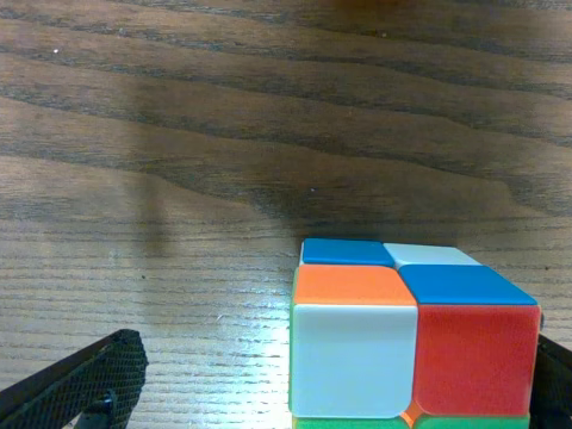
How far are point column 380, row 261 and point column 1, row 263 from each other?
1) 7.2 centimeters
2) 12.0 centimeters
Answer: 2
How far are point column 496, row 277 and point column 113, row 398 from each other?
1) 33.3 centimeters
2) 4.9 centimeters
3) 17.5 centimeters
4) 9.2 centimeters
Answer: 4
How far are point column 211, row 350 and point column 445, row 230 from each other?
1) 4.5 centimeters
2) 1.2 centimeters
3) 2.3 centimeters
4) 8.7 centimeters
Answer: 4
Say the depth of point column 496, row 277.
1) 8.9 centimeters
2) 5.1 centimeters
Answer: 1
Is point column 211, row 350 less than 25 centimeters from the camera?
1) No
2) Yes
Answer: 2
Estimate how far from the lens point column 380, row 261 is.
1) 9.9 centimeters
2) 5.1 centimeters
Answer: 1
Compute the depth of point column 448, row 393 in camera coordinates.
1) 35.8 centimeters
2) 7.4 centimeters
3) 3.4 centimeters
4) 16.3 centimeters
Answer: 2
Is point column 113, row 398 farther from the camera than point column 1, row 263?
1) No
2) Yes
Answer: 1
